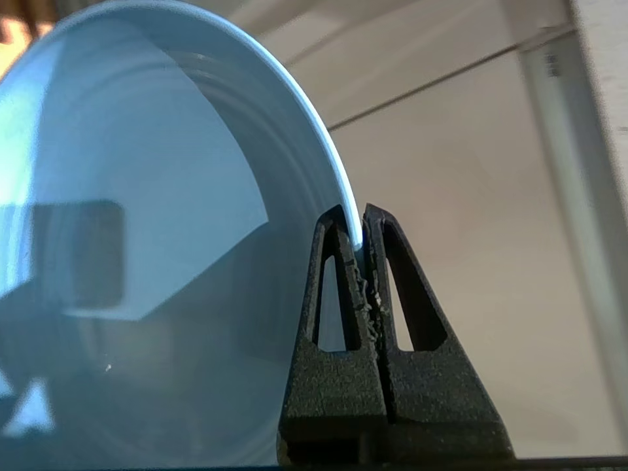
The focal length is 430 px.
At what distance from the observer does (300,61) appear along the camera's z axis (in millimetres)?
331

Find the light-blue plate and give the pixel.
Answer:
[124, 248]

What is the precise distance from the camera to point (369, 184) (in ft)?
1.085

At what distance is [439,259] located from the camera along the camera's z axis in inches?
12.32

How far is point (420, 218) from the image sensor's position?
314 mm

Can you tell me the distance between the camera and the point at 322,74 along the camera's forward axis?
0.324 meters

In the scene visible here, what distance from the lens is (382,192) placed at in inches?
12.86

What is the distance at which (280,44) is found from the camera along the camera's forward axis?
0.336 meters
